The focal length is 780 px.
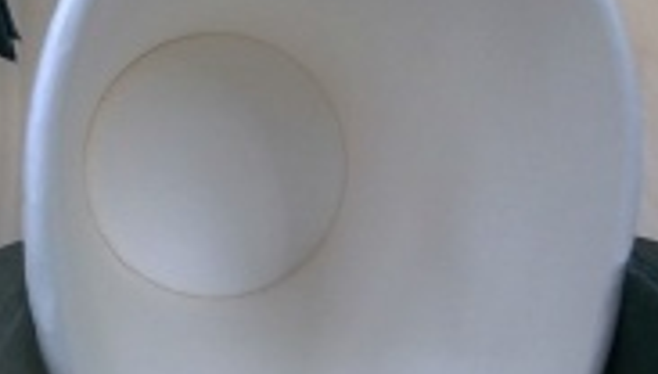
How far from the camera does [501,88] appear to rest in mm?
102

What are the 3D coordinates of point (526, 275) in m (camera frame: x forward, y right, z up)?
(0.101, 0.025, -0.011)

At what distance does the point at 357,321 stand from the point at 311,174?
1.49 inches

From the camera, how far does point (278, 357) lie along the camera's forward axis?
0.407ft

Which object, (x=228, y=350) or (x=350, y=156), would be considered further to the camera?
(x=350, y=156)

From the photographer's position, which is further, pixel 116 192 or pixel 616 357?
pixel 116 192

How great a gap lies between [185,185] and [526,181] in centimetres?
7.3

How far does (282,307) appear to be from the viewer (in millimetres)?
143

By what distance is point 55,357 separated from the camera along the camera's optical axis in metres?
0.073

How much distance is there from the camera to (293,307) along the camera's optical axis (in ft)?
0.467

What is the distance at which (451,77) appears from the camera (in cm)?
11.2

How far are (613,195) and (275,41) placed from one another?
0.072 meters

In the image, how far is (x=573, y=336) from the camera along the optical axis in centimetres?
9.4

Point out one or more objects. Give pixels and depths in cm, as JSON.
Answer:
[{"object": "cup", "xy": [336, 203], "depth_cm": 15.6}]

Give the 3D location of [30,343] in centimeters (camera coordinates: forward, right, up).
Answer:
(7.7, -3.1, -1.6)

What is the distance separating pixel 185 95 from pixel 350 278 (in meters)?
0.047

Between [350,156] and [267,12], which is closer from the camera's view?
[267,12]

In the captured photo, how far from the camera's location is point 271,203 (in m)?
0.155
